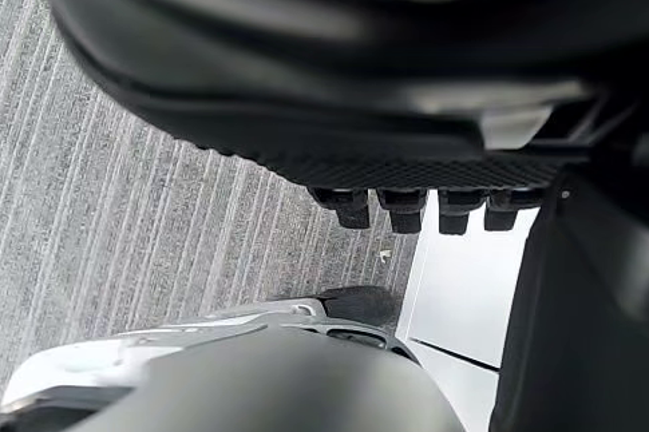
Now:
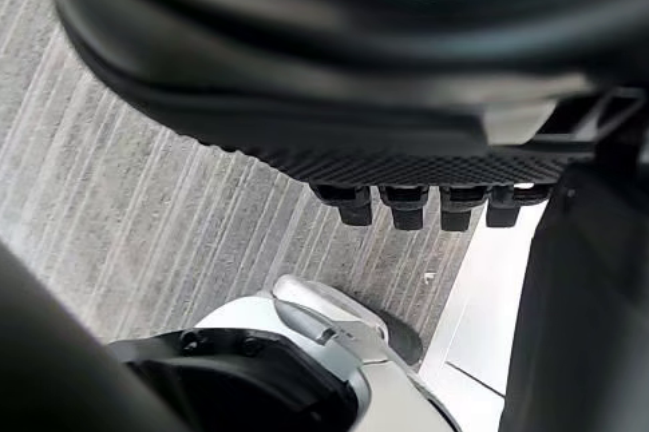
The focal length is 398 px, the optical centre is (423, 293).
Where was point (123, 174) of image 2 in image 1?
[45, 190]
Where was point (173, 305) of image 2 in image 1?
[113, 319]
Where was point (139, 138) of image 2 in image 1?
[57, 151]
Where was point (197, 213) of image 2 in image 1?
[125, 220]
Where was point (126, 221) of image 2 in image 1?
[53, 238]
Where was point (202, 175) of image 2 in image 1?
[126, 180]
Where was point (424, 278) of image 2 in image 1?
[381, 257]
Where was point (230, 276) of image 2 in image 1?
[169, 281]
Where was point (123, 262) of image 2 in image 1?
[55, 281]
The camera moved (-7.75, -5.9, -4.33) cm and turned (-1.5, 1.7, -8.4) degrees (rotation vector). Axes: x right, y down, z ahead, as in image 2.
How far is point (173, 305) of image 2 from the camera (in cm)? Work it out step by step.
In image 1: (113, 319)
Lens distortion: small
With the camera's turn undone = (113, 319) rotated by (1.5, -1.7, 8.4) degrees = (94, 262)
Parallax in x = 94 - 173 = -79 px
Pixels from centre = 94 - 423 = -329 px
Depth = (focal length × move right - pixels from centre × move ahead) / parallax = (398 × (-7.75) - (-329) × (-4.33)) / (-79) = (-3084.5 - 1424.57) / (-79) = -4509.07 / (-79) = 57.1 cm
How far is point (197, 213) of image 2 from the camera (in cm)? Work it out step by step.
In image 1: (125, 220)
Lens distortion: small
With the camera's turn undone = (125, 220) rotated by (1.5, -1.7, 8.4) degrees = (119, 162)
Parallax in x = 119 - 197 = -78 px
Pixels from centre = 119 - 423 = -304 px
Depth = (focal length × move right - pixels from centre × move ahead) / parallax = (398 × (-7.75) - (-304) × (-4.33)) / (-78) = (-3084.5 - 1316.32) / (-78) = -4400.82 / (-78) = 56.4 cm
